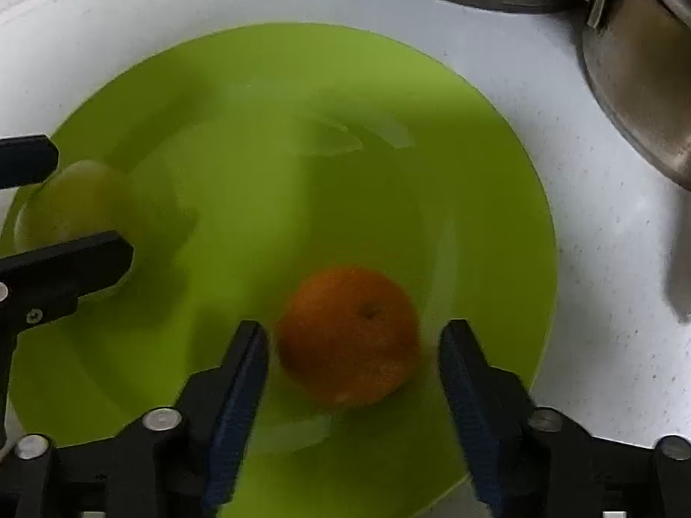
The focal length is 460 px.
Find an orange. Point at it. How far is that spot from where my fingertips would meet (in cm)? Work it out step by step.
Where the fingertips would meet: pixel (358, 334), depth ≈ 12.9 cm
Orange: pixel (348, 325), depth ≈ 12.5 cm
Forward = object depth − fingertip depth = 12.5 − 12.9 = -0.4 cm
Right of the fingertips ≈ -0.3 cm
Down from the fingertips ≈ -0.4 cm
Straight-line distance = √(forward² + right² + down²) = √((-0.4)² + (-0.3)² + (-0.4)²) = 0.6 cm
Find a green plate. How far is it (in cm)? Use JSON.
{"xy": [286, 152], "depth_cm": 19.5}
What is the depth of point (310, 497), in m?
0.117
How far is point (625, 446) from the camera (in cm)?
6.9
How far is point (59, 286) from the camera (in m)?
0.103
